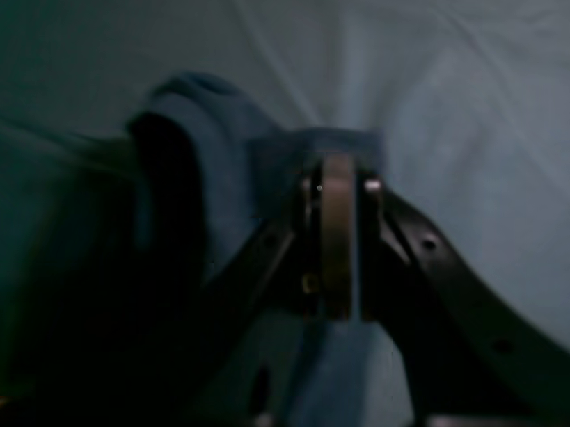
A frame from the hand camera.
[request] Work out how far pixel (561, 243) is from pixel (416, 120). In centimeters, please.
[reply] 13.1 centimeters
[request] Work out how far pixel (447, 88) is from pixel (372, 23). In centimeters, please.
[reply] 8.8 centimeters
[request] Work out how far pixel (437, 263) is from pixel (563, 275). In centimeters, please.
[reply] 21.0 centimeters
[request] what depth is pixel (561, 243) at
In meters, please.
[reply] 0.224 meters
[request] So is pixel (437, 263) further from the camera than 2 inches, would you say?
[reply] yes
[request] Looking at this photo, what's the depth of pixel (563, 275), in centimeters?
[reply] 21.8 centimeters
